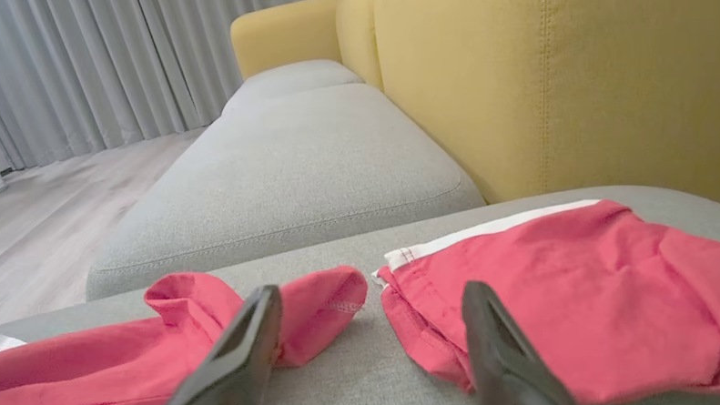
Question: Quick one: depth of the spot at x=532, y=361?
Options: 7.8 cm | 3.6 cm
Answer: 7.8 cm

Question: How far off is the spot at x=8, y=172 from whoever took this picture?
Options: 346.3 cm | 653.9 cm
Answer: 346.3 cm

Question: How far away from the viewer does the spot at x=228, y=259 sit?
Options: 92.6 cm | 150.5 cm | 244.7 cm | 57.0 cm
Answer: 57.0 cm

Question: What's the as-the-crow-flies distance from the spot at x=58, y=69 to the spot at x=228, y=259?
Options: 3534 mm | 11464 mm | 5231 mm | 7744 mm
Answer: 3534 mm

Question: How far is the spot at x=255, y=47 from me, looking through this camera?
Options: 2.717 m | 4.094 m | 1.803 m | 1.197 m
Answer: 2.717 m

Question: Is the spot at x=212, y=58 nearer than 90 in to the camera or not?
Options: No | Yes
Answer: No

